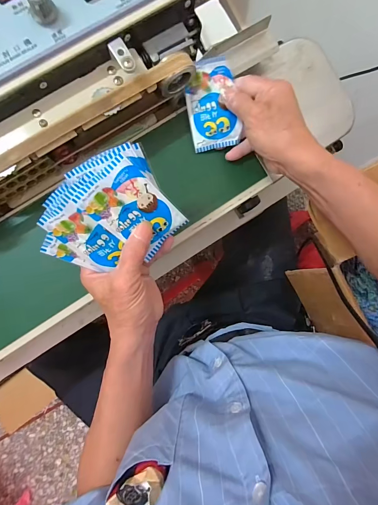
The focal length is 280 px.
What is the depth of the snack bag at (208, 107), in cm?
36.2
